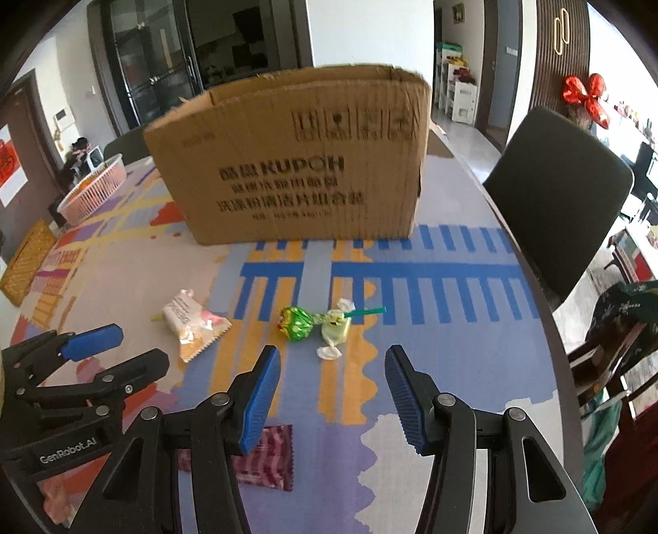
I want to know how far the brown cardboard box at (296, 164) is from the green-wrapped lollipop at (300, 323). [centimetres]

11.7 cm or so.

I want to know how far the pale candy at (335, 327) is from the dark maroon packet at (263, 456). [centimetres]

10.3 cm or so.

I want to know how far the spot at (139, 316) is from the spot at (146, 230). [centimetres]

17.0 cm or so.

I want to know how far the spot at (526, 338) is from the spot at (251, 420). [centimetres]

21.2 cm or so.

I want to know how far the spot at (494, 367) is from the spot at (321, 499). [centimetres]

15.3 cm or so.

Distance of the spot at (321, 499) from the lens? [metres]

Roughly 0.115 m from the viewpoint.

